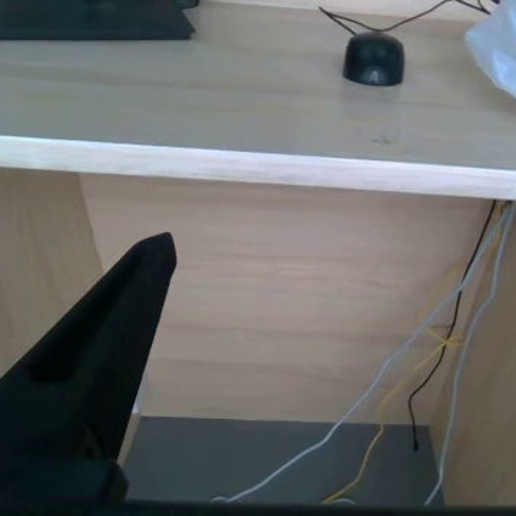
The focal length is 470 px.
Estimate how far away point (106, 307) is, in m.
0.10
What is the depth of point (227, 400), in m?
1.15
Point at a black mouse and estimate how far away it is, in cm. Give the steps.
Position in the image: (373, 62)
Opposite edges: (344, 58), (403, 58)
Size in the image = 403 - 344 = 59 px
True size ≈ 4.9 cm
Distance = focal length * true size / size in the image = 470 * 4.9 / 59 = 39.0 cm
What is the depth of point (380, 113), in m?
0.33
